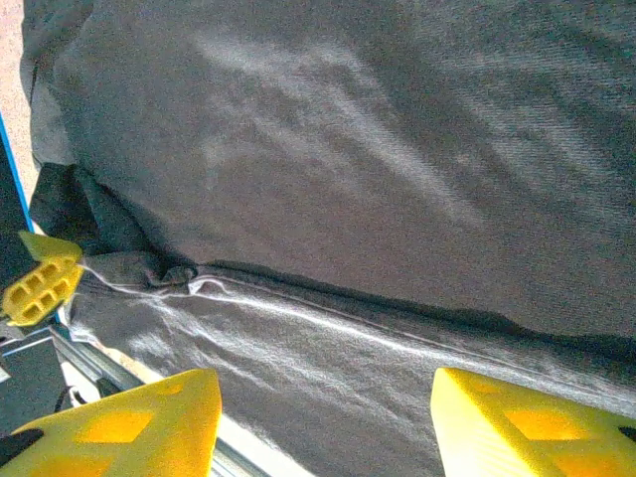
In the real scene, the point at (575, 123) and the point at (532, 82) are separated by 1.9 cm, point to point.
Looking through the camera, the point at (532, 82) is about 12.2 cm away.
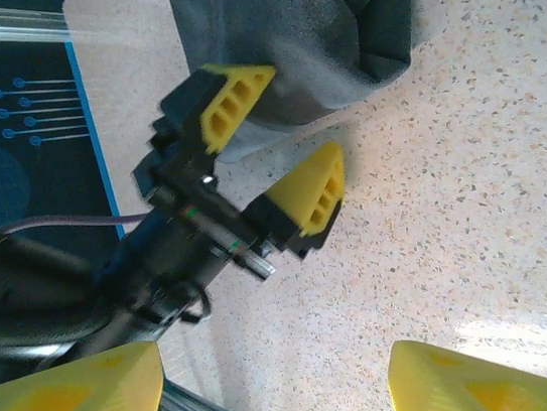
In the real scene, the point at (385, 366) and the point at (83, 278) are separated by 22.0 cm, point to point.
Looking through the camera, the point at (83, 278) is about 19.9 cm away.
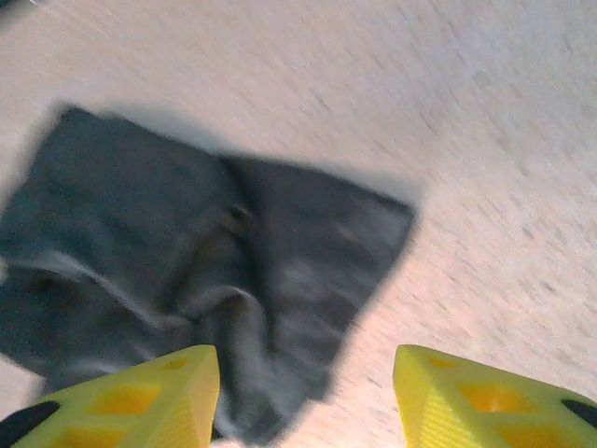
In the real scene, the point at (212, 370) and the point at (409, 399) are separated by 4.7 cm, point to point.
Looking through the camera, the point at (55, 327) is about 25.4 cm away.
